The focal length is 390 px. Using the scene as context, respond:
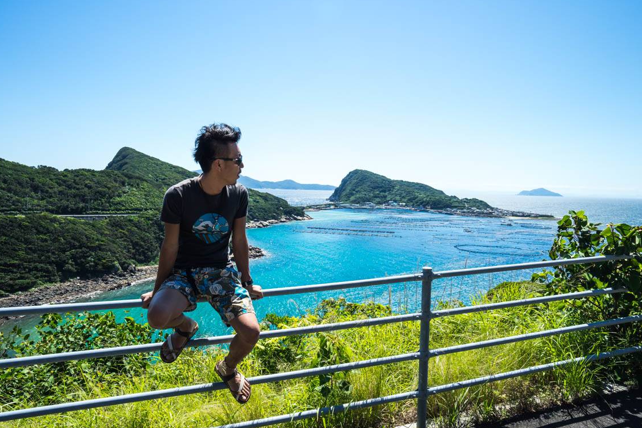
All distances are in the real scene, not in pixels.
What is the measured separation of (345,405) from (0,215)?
9569cm

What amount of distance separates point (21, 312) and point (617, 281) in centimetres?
403

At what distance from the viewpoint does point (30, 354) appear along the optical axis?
489 centimetres

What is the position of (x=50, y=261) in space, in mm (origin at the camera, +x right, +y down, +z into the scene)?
(-44864, 7849, 63278)

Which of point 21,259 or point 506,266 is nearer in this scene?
point 506,266

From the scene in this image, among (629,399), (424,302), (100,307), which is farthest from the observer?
(629,399)

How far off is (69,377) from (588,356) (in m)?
5.10

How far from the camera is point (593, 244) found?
3690 millimetres

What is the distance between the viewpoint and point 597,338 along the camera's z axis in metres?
3.21

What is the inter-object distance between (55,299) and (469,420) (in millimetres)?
64106

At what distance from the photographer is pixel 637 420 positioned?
103 inches

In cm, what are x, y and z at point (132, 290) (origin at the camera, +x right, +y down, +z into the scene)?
(-2709, 1096, 5501)

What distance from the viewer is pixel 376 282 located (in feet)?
7.61

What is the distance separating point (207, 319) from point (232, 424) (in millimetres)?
42948

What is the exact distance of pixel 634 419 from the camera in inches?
104

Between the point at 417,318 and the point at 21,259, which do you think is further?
the point at 21,259

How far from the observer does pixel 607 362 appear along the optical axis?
3159 mm

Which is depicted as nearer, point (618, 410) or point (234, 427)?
point (234, 427)

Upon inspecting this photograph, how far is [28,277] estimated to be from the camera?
5944 centimetres

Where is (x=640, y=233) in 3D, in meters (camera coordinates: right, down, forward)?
(2.59, 0.16, 3.20)

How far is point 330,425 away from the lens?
2370 mm

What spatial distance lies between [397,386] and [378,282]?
978 mm

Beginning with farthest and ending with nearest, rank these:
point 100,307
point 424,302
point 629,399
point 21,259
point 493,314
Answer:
point 21,259, point 493,314, point 629,399, point 424,302, point 100,307
